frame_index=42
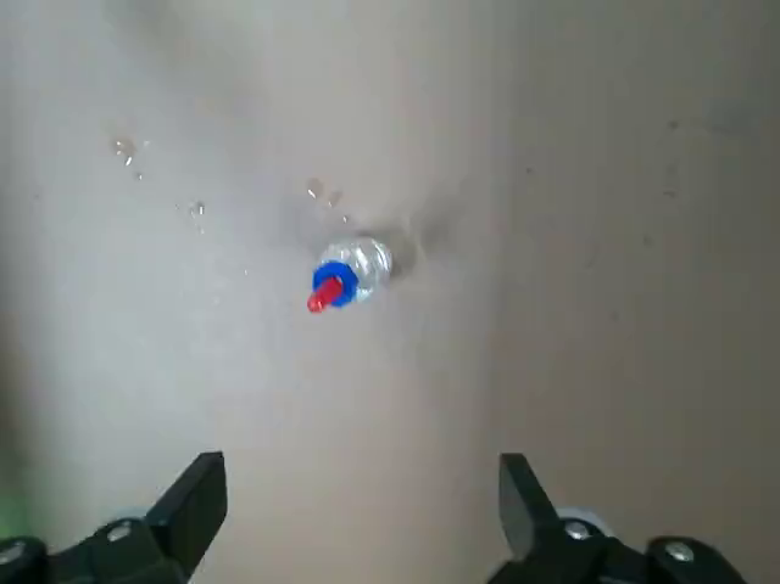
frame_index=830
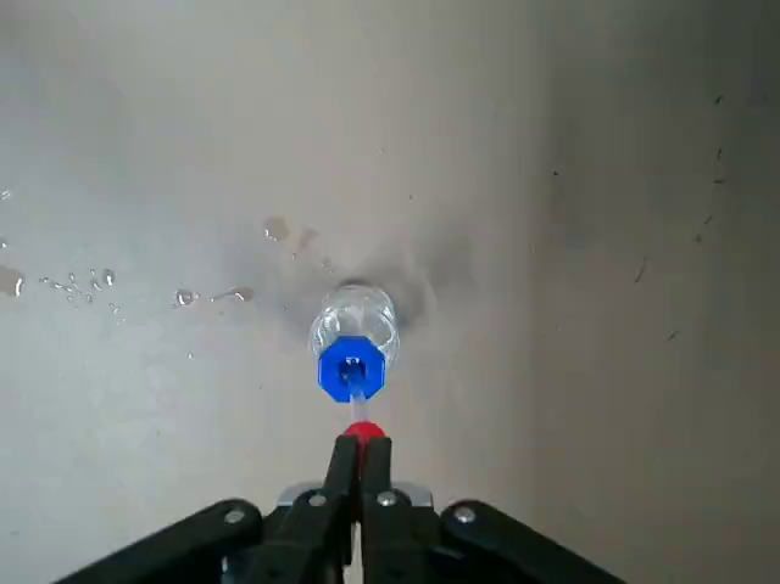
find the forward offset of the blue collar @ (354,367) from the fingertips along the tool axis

~93 mm

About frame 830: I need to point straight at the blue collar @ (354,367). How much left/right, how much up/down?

left: 11 mm; up: 5 mm

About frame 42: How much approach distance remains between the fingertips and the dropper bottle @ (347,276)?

~212 mm

